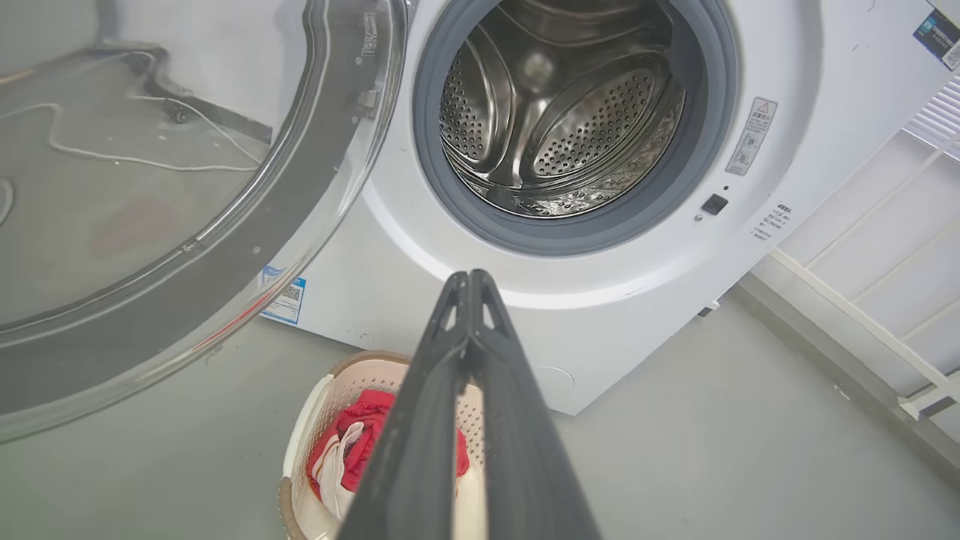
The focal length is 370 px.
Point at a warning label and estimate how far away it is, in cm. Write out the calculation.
Location: (765, 107)
Edges: (737, 174), (767, 99)
Apparent size = √((767 − 737)² + (174 − 99)²) = 81 px
Actual size ≈ 8.2 cm
Depth = focal length × actual size ÷ apparent size = 370 × 8.2 ÷ 81 = 37.5 cm
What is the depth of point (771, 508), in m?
0.771
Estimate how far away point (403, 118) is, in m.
0.407
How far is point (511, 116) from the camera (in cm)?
76.0
